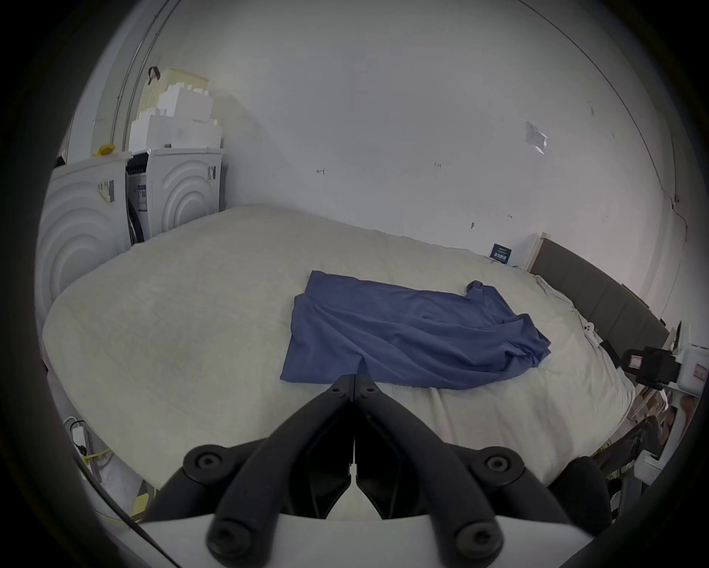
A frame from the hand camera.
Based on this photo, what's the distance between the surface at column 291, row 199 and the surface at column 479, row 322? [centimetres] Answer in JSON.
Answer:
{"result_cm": 114.5}
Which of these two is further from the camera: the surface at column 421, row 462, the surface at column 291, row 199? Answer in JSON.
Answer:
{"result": "surface at column 291, row 199"}
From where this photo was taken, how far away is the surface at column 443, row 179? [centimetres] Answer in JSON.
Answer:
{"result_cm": 105.8}
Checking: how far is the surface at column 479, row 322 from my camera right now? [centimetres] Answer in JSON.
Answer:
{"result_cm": 47.4}
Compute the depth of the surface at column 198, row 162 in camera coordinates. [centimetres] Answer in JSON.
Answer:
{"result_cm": 72.7}
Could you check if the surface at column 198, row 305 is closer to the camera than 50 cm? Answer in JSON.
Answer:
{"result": true}
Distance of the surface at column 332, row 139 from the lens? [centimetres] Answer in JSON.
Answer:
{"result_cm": 98.5}
